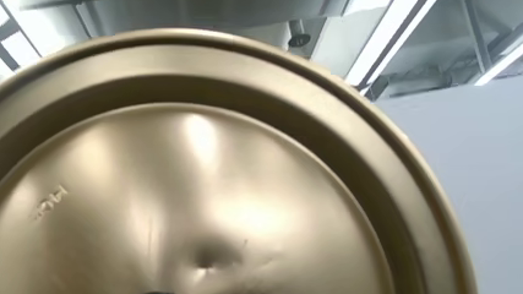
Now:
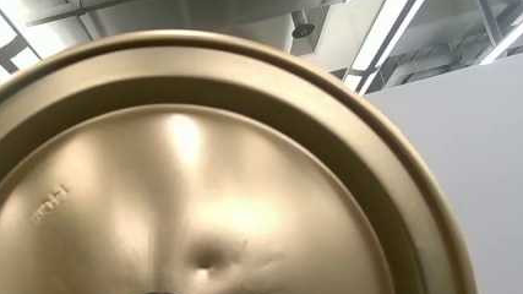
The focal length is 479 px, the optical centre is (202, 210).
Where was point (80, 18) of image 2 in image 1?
[76, 8]
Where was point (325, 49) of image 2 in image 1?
[319, 60]
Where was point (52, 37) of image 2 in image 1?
[45, 23]
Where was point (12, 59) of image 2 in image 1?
[3, 42]
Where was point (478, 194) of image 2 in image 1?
[471, 214]
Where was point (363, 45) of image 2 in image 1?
[356, 61]
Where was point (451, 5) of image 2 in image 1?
[444, 29]
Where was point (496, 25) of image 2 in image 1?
[487, 52]
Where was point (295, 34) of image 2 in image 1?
[291, 43]
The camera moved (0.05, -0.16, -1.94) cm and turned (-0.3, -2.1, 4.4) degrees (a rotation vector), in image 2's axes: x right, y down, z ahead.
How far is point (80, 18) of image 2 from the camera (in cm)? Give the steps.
Match in image 1: (76, 8)
Lens distortion: small
With the camera's turn undone = (76, 8) rotated by (0.3, 2.1, -4.4) degrees = (79, 17)
Parallax in x = 79 - 80 = -1 px, too small to triangulate
Depth by eye: about 211.2 cm
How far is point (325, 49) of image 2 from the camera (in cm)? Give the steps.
Match in image 1: (319, 60)
Lens distortion: small
With the camera's turn undone = (319, 60) rotated by (0.3, 2.1, -4.4) degrees = (326, 47)
Parallax in y = 47 - 49 = -2 px, too small to triangulate
Depth by eye: about 306.7 cm
